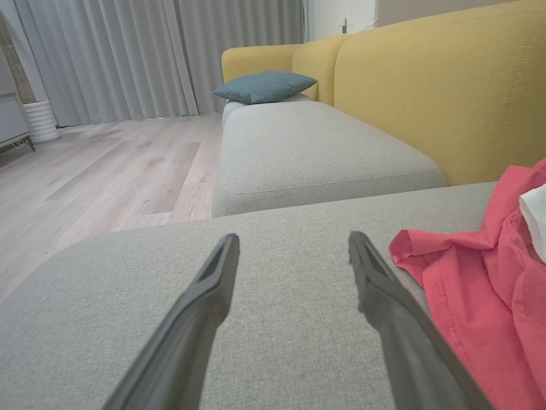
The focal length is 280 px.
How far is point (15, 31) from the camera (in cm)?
259.9
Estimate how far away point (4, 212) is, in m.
1.319
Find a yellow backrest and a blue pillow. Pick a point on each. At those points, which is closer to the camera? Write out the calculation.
Yellow backrest: at (468, 86), depth ≈ 61.0 cm
Blue pillow: at (264, 86), depth ≈ 156.6 cm
Depths: 61.0 < 156.6
Closer to the camera: yellow backrest
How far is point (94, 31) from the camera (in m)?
2.868
